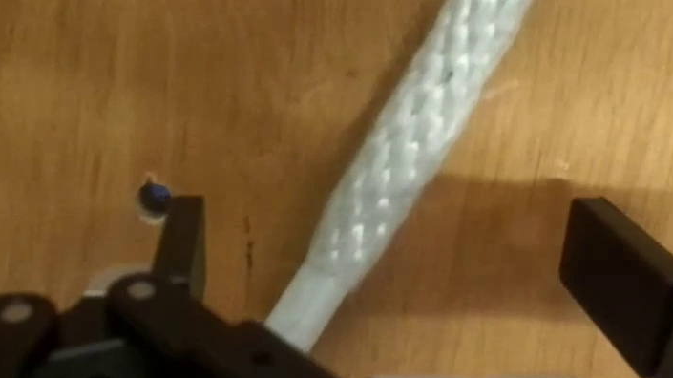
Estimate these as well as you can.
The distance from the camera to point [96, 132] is 16.6 cm.
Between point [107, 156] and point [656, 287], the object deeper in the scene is point [107, 156].
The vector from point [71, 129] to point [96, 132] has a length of 0.6 cm.
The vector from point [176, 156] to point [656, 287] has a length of 10.6 cm.
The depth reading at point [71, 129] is 16.5 cm.
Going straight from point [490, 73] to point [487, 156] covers 2.3 cm.
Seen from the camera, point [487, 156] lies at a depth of 17.6 cm.
